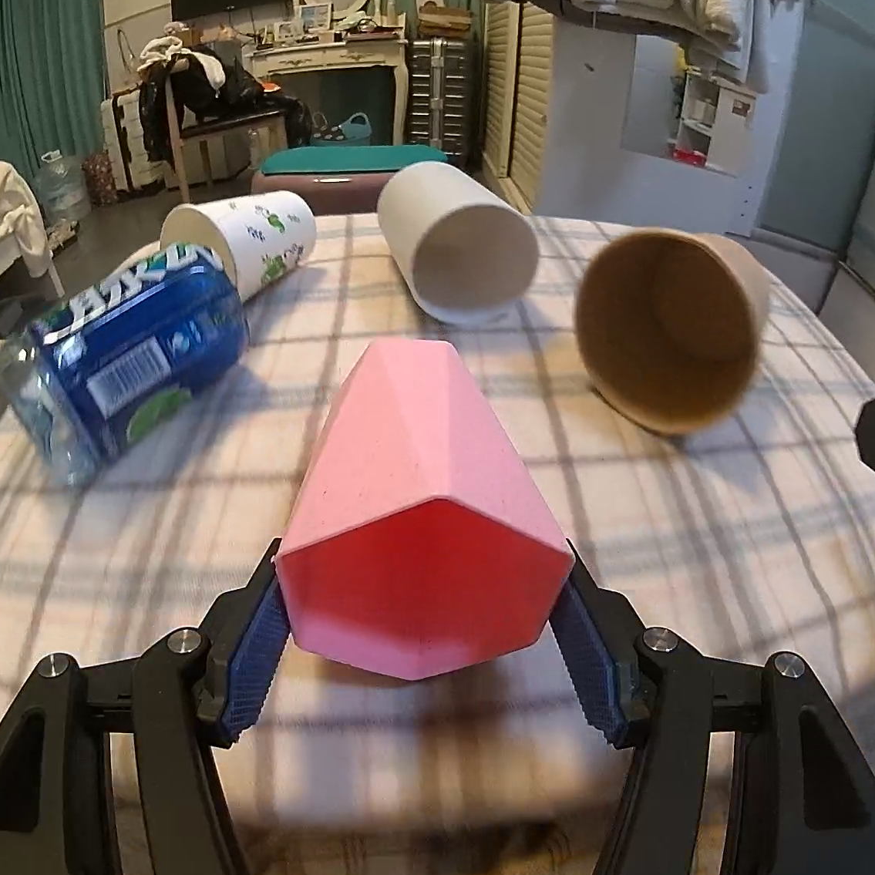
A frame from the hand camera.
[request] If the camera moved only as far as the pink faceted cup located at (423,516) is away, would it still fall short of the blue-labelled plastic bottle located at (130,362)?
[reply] yes
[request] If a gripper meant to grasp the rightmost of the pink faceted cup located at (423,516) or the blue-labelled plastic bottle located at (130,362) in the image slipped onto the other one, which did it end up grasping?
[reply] the blue-labelled plastic bottle
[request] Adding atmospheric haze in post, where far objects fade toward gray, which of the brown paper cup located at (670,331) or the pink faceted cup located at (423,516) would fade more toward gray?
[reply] the brown paper cup
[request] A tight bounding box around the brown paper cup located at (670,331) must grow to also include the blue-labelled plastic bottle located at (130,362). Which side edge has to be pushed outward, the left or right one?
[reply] left
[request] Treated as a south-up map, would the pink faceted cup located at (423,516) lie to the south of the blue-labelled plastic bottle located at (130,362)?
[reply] no
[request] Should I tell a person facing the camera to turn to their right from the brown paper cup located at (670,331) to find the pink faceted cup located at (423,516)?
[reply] yes
